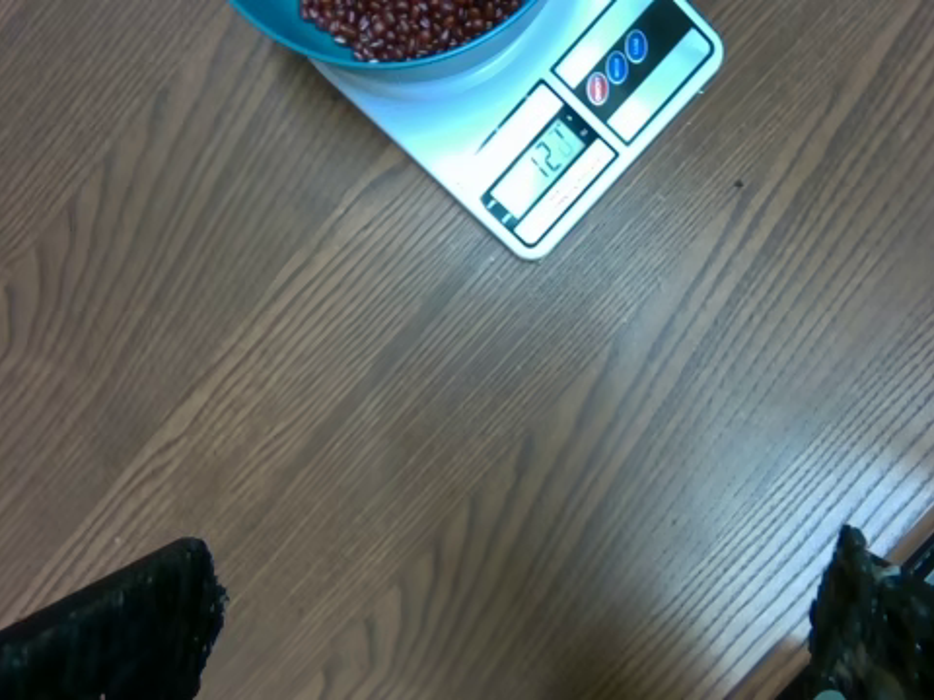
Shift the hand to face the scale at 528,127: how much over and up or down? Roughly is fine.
0 mm to the right and 33 mm up

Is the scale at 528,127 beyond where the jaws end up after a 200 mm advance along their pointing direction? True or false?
true

